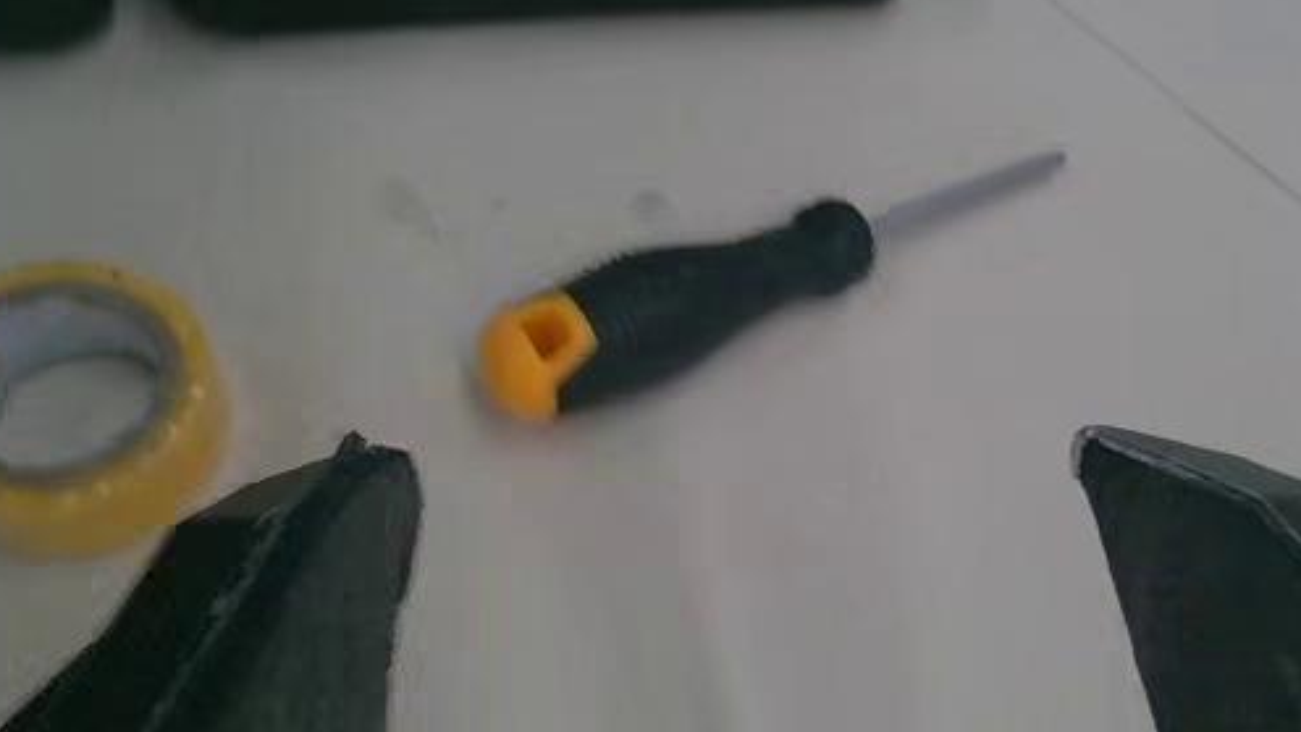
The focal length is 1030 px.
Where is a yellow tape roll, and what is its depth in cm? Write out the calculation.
Pixel: (30, 318)
Endpoints: (0, 276), (121, 544)
Apparent size = sqrt((121 - 0)^2 + (544 - 276)^2) = 294 px
Real size ≈ 5.1 cm
Distance from the camera = focal length * real size / apparent size = 1030 * 5.1 / 294 = 17.9 cm
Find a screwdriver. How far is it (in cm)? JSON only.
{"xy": [594, 342], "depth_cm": 19.4}
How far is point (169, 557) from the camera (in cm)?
6.9
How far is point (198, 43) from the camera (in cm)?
23.7
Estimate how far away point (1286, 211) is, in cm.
28.5
